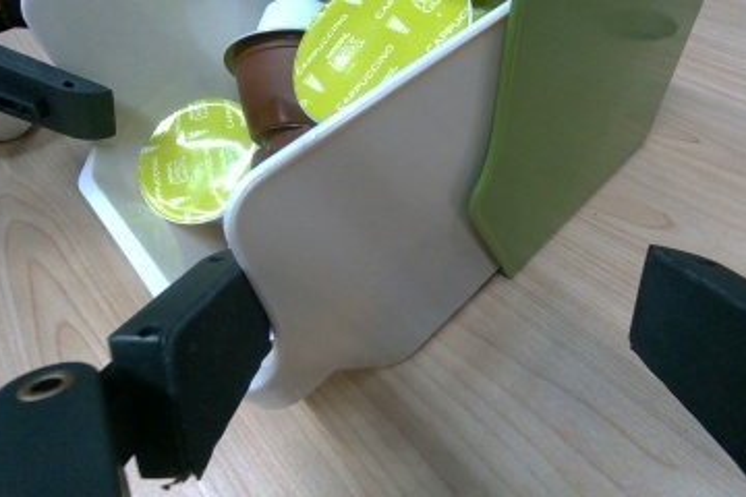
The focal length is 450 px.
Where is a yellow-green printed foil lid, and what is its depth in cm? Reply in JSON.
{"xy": [197, 152], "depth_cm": 17.2}
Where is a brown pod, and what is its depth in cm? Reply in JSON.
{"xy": [262, 56], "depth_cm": 14.9}
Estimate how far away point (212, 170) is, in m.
0.168
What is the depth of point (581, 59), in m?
0.128
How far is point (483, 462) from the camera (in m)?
0.146
